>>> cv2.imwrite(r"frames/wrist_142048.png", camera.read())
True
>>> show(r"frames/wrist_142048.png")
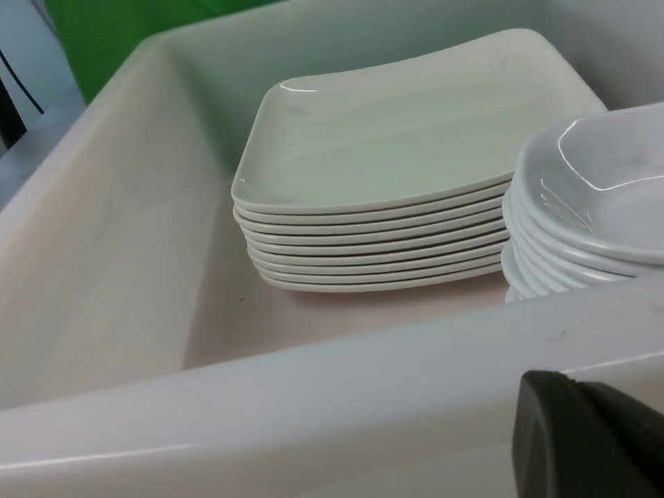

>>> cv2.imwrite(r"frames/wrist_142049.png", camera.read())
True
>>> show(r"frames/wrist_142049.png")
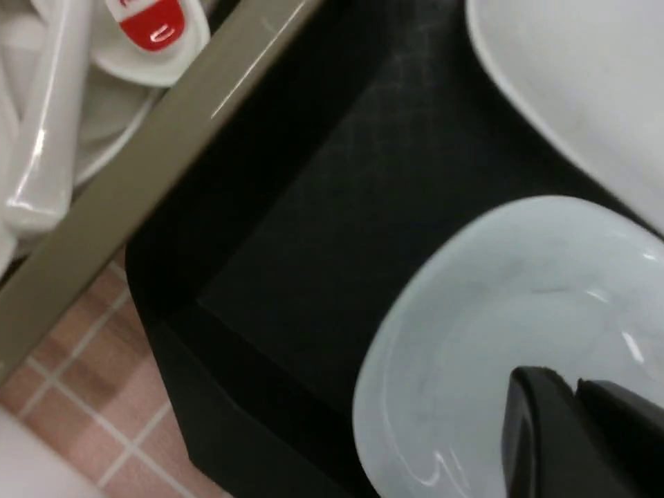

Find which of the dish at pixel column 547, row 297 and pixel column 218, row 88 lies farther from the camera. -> The dish at pixel column 547, row 297
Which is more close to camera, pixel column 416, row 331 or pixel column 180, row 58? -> Pixel column 180, row 58
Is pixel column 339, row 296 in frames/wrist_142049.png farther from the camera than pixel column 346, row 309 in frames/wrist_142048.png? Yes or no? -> No
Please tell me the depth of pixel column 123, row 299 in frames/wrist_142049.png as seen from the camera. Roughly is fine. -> ~233 mm
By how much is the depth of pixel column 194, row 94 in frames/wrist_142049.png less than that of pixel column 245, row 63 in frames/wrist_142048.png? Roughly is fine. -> 422 mm
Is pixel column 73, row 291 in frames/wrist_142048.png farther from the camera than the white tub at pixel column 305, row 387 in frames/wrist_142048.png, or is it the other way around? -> Pixel column 73, row 291 in frames/wrist_142048.png
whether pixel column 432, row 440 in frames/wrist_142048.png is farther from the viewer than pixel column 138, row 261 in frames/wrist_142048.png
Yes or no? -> No
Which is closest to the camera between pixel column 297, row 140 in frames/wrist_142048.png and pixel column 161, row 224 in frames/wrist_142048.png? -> Pixel column 161, row 224 in frames/wrist_142048.png
